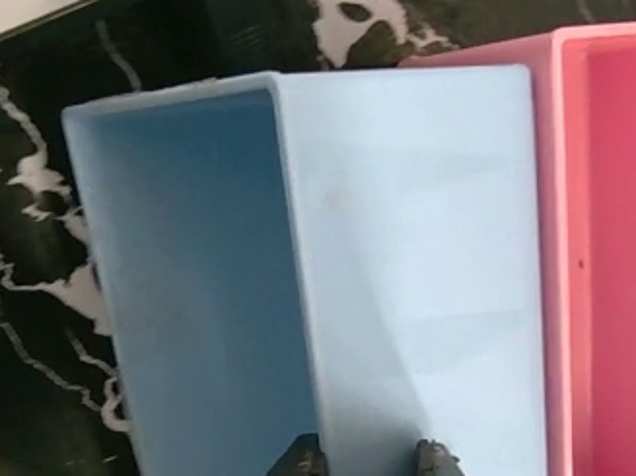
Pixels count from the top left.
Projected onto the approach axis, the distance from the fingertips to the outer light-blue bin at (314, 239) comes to 0.4 inches.
